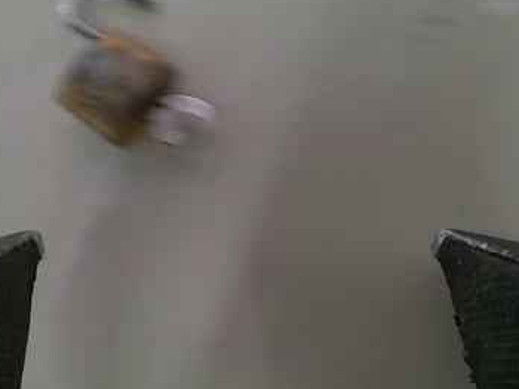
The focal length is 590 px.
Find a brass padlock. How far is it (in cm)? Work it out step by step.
Pixel: (113, 86)
Endpoints: (72, 62), (170, 65)
Size in the image = sqrt((170 - 72)**2 + (65 - 62)**2) = 98 px
True size ~ 2.2 cm
Distance = focal length * true size / size in the image = 590 * 2.2 / 98 = 13.2 cm
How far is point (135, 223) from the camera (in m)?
0.120
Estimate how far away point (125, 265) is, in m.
0.117
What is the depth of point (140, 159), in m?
0.124
